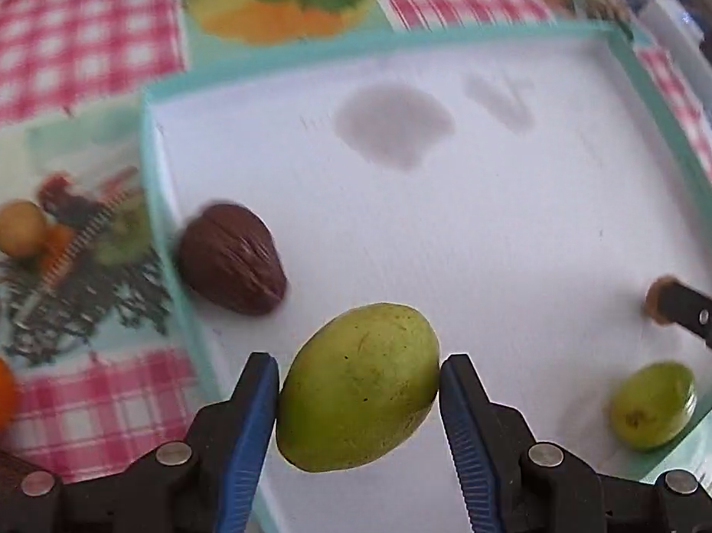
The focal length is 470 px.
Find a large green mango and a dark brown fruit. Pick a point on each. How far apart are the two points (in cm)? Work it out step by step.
Large green mango: pixel (361, 404), depth ≈ 10.2 cm
Dark brown fruit: pixel (232, 268), depth ≈ 15.8 cm
Offset across the image ≈ 5.2 cm
Depth offset = 15.8 - 10.2 = 5.6 cm
Total distance = sqrt(offset across the image^2 + depth offset^2) = sqrt(5.2^2 + 5.6^2) = 7.6 cm
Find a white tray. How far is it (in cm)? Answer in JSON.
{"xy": [269, 74], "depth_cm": 19.7}
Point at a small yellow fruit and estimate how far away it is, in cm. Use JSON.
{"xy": [18, 223], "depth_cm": 15.3}
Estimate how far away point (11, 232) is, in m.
0.152
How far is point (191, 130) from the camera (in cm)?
19.7
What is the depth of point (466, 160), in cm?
22.3
